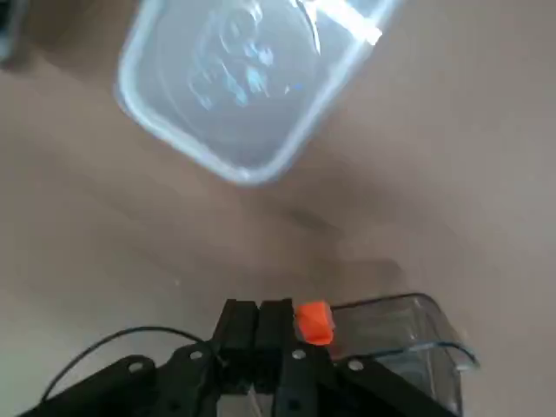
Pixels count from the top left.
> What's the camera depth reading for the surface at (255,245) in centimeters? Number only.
23.7
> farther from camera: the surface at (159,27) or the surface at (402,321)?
surface at (402,321)
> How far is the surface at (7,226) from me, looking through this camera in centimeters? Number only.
24.6
